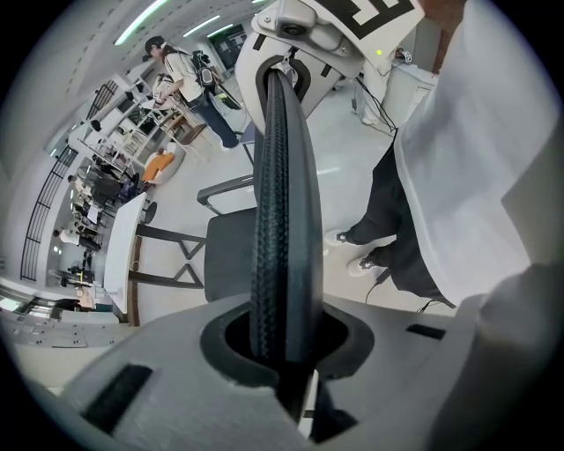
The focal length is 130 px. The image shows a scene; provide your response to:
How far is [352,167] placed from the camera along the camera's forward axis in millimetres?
1124

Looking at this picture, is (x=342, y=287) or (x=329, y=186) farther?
(x=329, y=186)

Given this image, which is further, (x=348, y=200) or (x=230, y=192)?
(x=230, y=192)

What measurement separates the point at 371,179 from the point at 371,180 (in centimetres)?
1.0

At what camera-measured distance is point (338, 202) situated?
1059mm

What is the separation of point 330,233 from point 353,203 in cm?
34.2

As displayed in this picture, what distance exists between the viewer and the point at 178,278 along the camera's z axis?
121.4cm

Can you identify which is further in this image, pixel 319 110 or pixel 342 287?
pixel 319 110

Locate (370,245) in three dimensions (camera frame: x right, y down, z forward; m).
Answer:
(0.692, 0.155, 0.912)

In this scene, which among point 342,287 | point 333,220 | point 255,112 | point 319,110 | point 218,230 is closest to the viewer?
point 255,112

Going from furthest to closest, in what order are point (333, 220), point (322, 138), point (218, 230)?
point (322, 138)
point (333, 220)
point (218, 230)

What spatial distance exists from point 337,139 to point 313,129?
335 mm

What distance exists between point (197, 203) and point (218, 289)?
1310mm

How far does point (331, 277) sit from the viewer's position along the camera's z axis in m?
0.91

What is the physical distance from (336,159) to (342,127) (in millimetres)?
577

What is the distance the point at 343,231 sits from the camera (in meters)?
0.96

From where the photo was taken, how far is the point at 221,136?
1.48m

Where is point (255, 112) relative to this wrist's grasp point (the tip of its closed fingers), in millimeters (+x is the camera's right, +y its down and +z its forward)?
(-35, -172, 3)

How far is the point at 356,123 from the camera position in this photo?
127.4 centimetres

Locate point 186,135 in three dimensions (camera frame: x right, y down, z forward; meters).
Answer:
(-1.369, -1.309, 1.463)

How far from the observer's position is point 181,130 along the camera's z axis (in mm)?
2659

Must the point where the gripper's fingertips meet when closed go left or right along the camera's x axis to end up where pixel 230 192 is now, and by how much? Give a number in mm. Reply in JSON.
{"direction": "left", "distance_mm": 578}

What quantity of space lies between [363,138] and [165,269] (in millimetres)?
2813

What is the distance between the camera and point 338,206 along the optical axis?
1.05m

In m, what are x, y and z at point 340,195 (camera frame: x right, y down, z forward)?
(0.510, -0.253, 1.072)

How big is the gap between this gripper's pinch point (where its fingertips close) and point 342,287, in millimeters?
958

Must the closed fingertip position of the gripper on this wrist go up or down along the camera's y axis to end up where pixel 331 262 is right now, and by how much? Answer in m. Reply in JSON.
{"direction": "down", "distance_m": 0.221}
